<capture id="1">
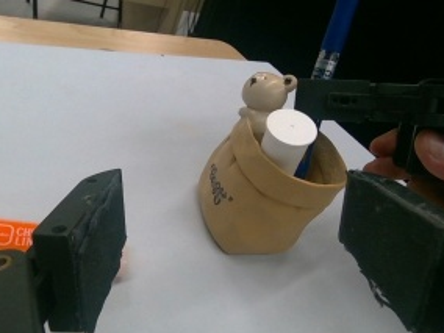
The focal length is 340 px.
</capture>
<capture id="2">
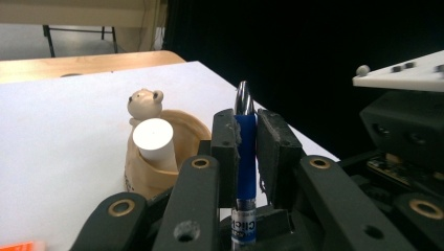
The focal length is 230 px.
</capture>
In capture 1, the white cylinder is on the right.
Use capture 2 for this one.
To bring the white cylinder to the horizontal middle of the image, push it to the right.
